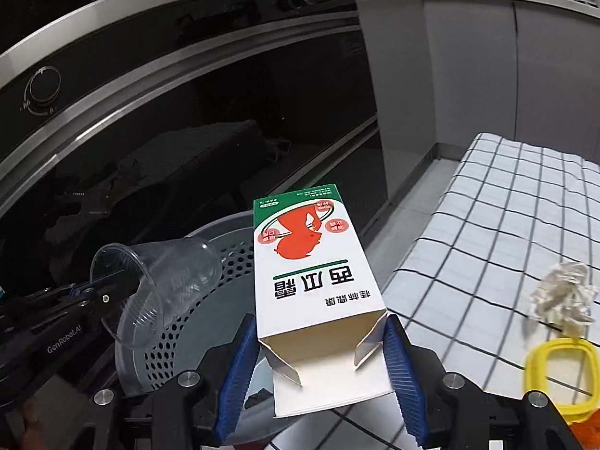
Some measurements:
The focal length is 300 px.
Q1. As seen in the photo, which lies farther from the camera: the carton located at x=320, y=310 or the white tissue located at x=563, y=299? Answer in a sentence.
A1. Of the carton located at x=320, y=310 and the white tissue located at x=563, y=299, the one sitting further away is the white tissue.

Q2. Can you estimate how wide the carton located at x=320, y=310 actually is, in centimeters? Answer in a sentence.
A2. The carton located at x=320, y=310 is roughly 4.7cm across.

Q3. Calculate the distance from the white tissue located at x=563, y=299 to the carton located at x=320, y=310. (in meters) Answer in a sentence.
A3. A straight line from the white tissue located at x=563, y=299 to the carton located at x=320, y=310 would be 0.192m long.

